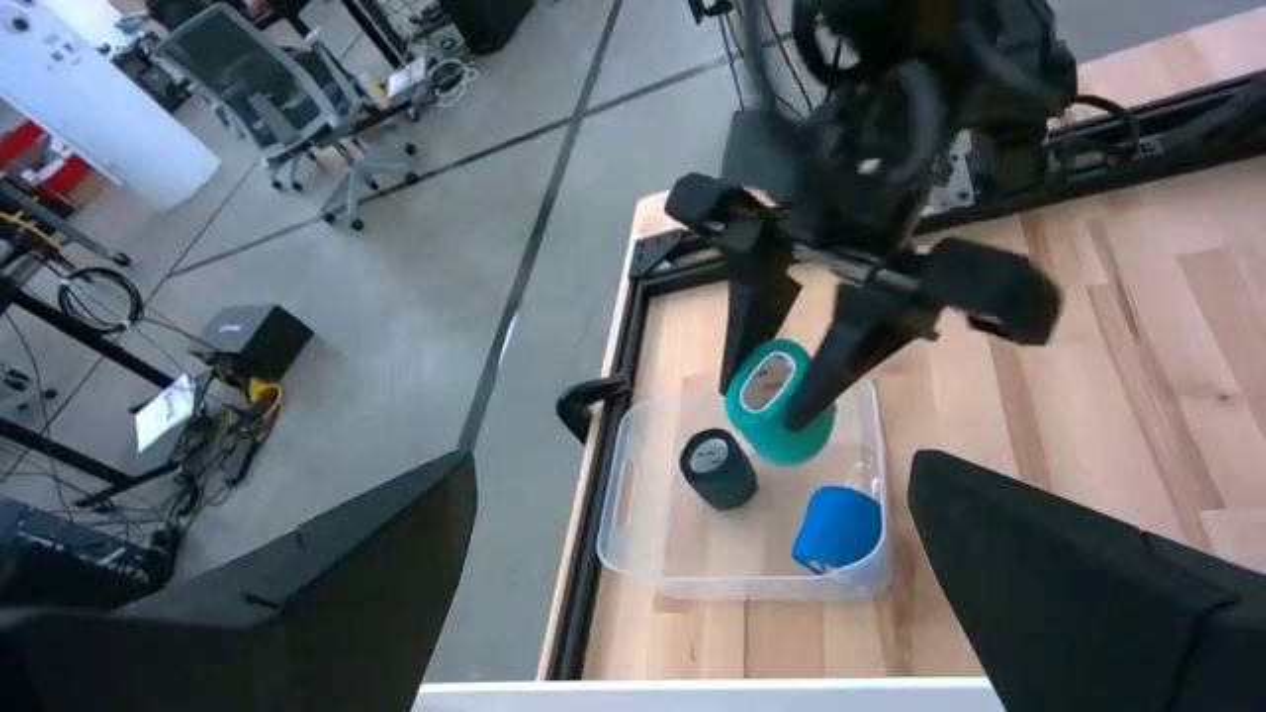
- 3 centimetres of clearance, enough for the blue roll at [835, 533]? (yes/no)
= no
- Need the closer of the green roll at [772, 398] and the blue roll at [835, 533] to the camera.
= green roll
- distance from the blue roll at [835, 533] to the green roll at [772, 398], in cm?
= 16
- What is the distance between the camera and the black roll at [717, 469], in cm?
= 47
